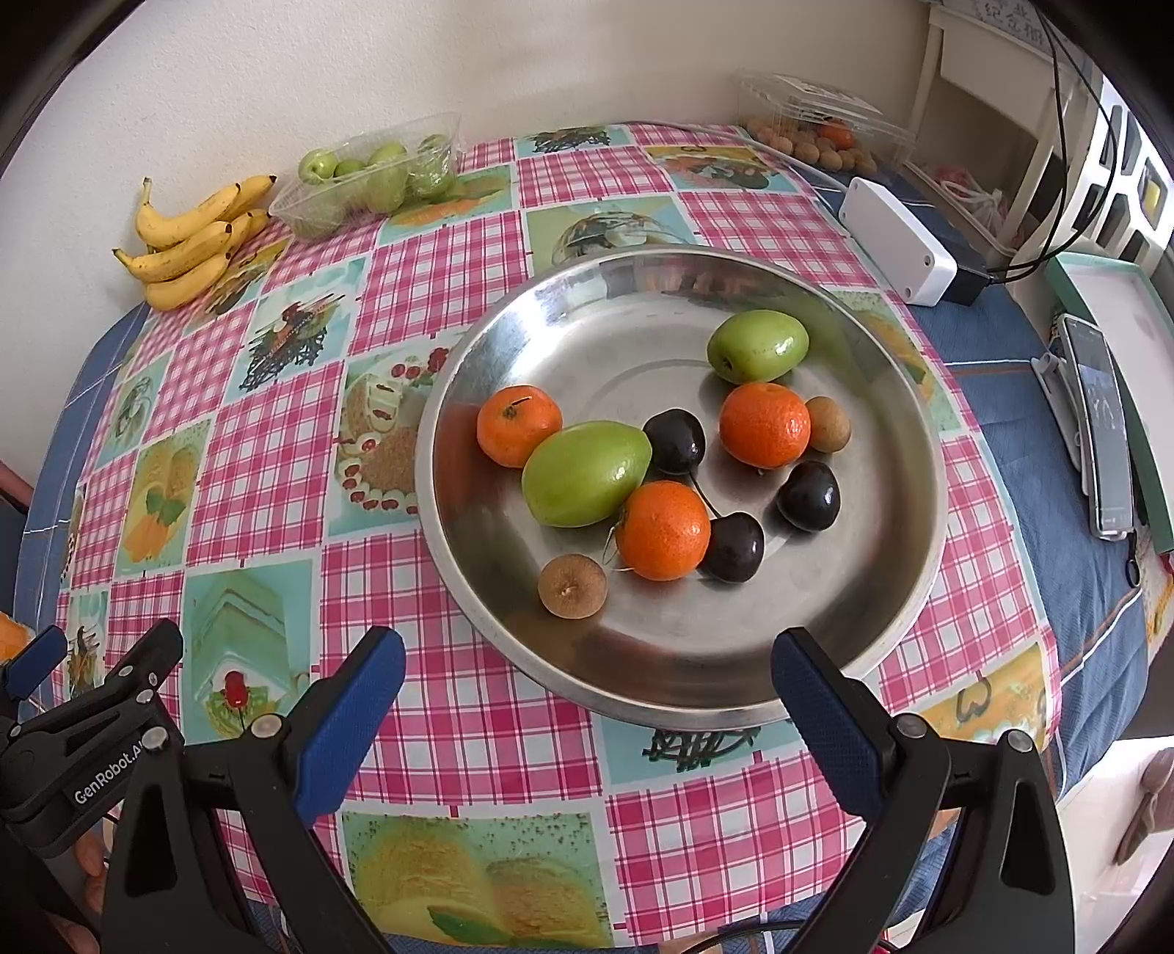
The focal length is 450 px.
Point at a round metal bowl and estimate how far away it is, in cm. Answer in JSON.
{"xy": [609, 332], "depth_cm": 23.0}
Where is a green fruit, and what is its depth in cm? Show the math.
Location: (577, 478)
Opposite edges: (523, 496), (651, 449)
Span in the image = √((651 - 523)² + (496 - 449)²) = 136 px
Physical span ≈ 5.3 cm
Distance from the camera = focal length × physical span / span in the image = 450 × 5.3 / 136 = 17.5 cm
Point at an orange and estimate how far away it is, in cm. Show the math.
Location: (662, 534)
Opposite edges: (647, 578), (680, 483)
Span in the image = √((680 - 647)² + (578 - 483)²) = 101 px
Physical span ≈ 3.6 cm
Distance from the camera = focal length × physical span / span in the image = 450 × 3.6 / 101 = 16.0 cm
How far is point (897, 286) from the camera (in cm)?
23.9
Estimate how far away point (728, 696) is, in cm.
13.8
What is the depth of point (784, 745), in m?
0.147
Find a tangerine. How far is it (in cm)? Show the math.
Location: (519, 415)
Opposite edges: (485, 453), (544, 393)
Span in the image = √((544 - 485)² + (453 - 393)²) = 84 px
Physical span ≈ 3.6 cm
Distance from the camera = focal length × physical span / span in the image = 450 × 3.6 / 84 = 19.3 cm
